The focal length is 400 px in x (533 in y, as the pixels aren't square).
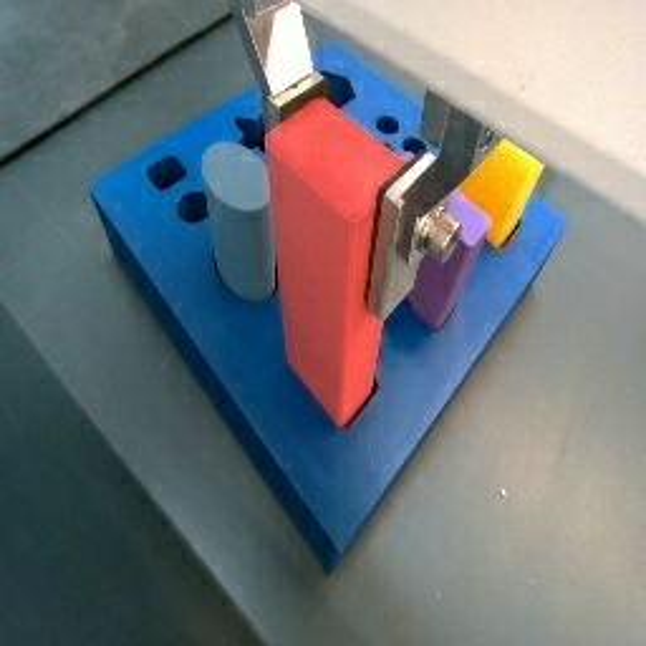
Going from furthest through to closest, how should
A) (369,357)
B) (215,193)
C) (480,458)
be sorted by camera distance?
(480,458) > (215,193) > (369,357)

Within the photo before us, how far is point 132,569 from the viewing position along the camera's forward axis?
7.93 inches

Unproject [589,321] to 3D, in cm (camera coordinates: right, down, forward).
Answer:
(20.6, -0.2, 29.5)

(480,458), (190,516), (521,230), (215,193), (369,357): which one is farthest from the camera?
(521,230)

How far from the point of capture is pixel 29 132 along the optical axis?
335mm

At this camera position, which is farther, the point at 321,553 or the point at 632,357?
the point at 632,357

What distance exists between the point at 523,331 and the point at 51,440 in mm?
314

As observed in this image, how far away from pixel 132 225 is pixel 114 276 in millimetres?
54

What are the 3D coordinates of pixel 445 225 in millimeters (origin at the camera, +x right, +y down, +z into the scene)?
(34, -20, 105)

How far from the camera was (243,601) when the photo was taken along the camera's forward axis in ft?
0.652

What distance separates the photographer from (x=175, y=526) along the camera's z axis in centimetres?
21.2

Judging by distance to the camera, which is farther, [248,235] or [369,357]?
[248,235]

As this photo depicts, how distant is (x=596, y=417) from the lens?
0.259 m

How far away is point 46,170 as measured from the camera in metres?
0.327

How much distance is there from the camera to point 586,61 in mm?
61

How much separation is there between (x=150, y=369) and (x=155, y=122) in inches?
7.94

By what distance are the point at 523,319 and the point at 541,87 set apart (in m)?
0.255

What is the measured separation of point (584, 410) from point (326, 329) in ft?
0.698

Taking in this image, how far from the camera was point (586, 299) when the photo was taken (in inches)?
12.00

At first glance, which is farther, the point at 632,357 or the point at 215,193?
the point at 632,357

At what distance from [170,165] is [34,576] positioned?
0.199 m

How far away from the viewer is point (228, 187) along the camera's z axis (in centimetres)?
19.3

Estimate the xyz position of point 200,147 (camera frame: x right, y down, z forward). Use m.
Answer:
(-0.081, -0.094, 0.277)
